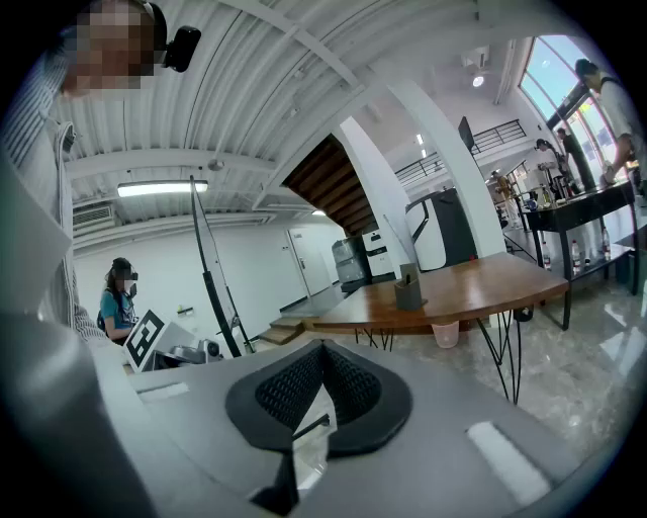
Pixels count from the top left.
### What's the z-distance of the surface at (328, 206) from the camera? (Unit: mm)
The camera is 3073 mm from the surface at (328, 206).

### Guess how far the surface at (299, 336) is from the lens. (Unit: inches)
93.1 in or so.

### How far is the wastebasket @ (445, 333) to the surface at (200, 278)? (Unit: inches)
I get 147.4 in.

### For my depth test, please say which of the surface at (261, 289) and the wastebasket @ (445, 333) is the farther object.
That's the surface at (261, 289).

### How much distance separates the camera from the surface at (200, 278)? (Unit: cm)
Looks like 251.9 cm.

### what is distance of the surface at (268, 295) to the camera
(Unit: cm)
Its depth is about 325.3 cm.

